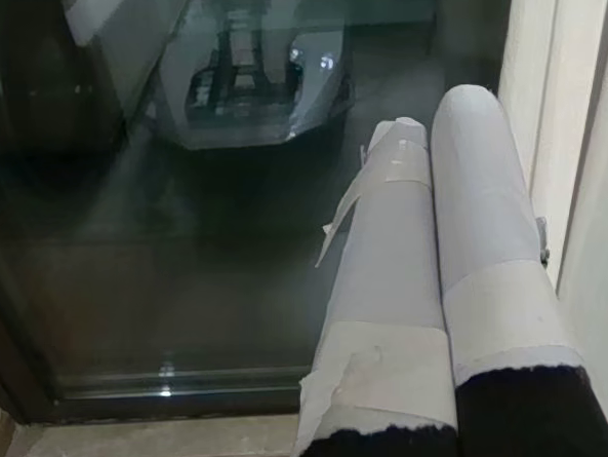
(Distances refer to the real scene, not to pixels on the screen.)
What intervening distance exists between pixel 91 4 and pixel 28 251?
457 mm

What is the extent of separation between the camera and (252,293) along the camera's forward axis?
1.130m

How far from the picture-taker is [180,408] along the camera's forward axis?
131.4 cm

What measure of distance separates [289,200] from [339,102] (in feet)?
0.619

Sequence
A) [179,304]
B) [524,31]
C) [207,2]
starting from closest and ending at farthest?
[524,31] → [207,2] → [179,304]

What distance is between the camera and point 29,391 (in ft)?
4.332

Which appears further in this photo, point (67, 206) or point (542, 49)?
point (67, 206)

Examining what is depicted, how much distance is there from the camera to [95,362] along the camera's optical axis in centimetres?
128.6

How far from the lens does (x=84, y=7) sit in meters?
0.793

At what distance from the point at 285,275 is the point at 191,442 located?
41.8 centimetres

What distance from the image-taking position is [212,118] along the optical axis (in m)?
0.889

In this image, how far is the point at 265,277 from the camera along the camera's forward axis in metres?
1.101

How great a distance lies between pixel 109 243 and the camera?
1066 millimetres

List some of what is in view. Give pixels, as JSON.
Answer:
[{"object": "glass", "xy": [24, 195]}]

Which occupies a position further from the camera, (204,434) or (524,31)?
(204,434)

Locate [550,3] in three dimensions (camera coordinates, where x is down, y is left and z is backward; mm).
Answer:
(-187, -206, -519)

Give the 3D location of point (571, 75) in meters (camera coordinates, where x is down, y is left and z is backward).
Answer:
(-0.136, -0.240, -0.558)

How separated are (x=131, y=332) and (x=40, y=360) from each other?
0.202 metres
